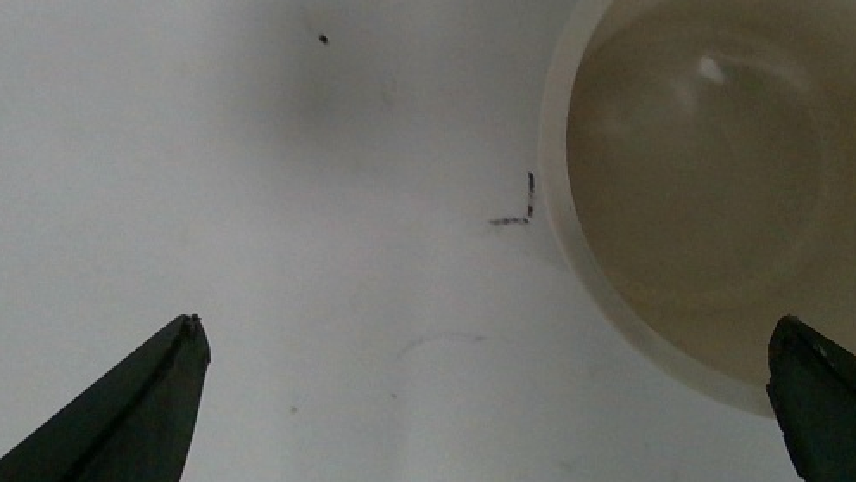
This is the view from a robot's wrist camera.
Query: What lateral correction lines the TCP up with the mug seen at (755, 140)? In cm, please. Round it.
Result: 9 cm right
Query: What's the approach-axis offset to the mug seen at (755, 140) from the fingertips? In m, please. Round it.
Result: around 0.09 m
